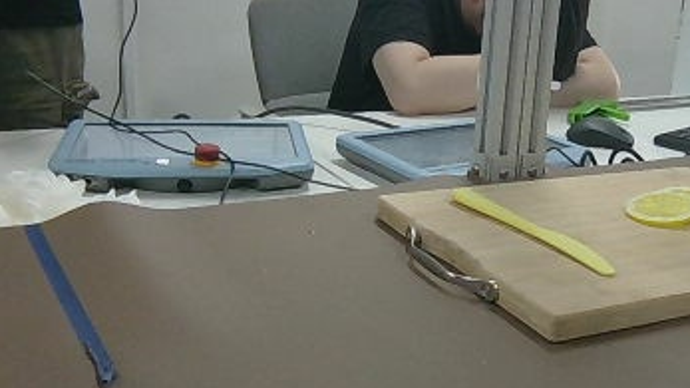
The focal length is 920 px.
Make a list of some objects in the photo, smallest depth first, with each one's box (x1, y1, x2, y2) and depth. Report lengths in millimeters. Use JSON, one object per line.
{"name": "yellow knife", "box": [451, 187, 614, 277], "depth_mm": 703}
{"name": "blue tray", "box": [48, 119, 312, 193], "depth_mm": 1098}
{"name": "blue tray", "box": [336, 121, 585, 183], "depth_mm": 1210}
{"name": "black computer mouse", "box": [567, 115, 634, 151], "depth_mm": 1435}

